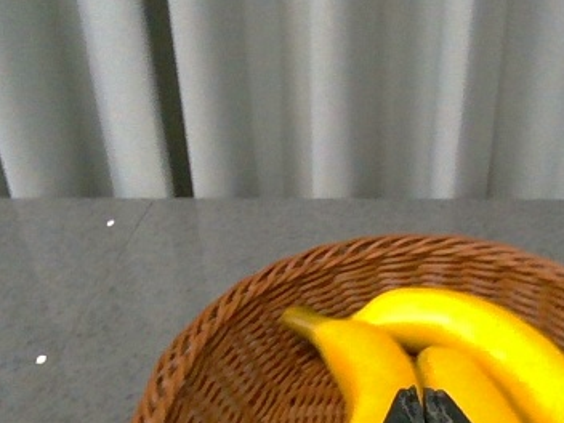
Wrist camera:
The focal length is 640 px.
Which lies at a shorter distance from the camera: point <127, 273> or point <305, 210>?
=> Point <127, 273>.
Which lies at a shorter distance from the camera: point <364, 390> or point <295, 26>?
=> Point <364, 390>.
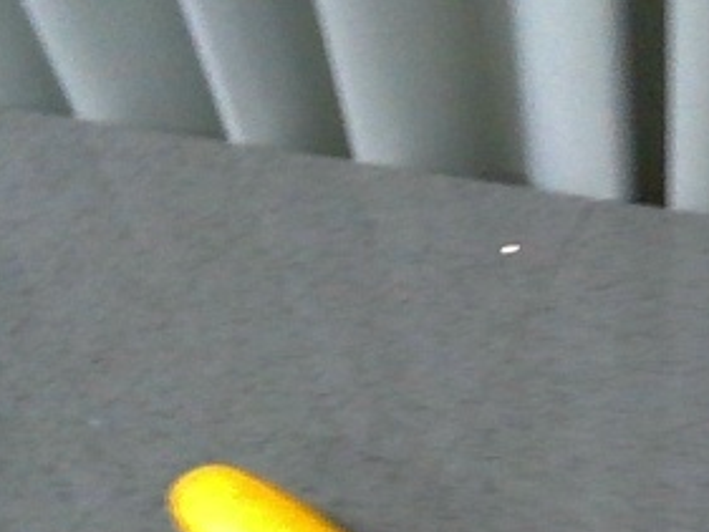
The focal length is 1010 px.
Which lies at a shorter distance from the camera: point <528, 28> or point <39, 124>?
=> Point <528, 28>.
